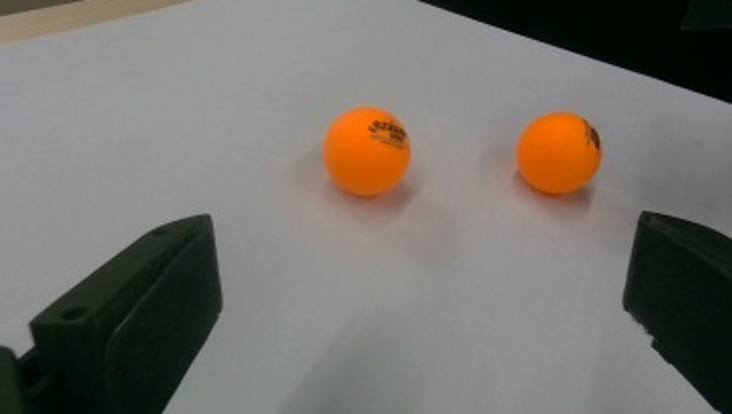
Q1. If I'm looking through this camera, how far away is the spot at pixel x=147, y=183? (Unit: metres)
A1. 0.202 metres

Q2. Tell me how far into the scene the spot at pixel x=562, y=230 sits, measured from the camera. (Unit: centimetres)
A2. 20.6 centimetres

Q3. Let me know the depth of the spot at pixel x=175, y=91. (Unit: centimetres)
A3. 26.1 centimetres

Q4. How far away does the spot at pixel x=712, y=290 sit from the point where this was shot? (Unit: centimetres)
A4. 6.3 centimetres

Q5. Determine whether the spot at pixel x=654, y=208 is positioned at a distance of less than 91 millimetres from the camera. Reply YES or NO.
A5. NO

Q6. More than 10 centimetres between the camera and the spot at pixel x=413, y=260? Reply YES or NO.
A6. YES

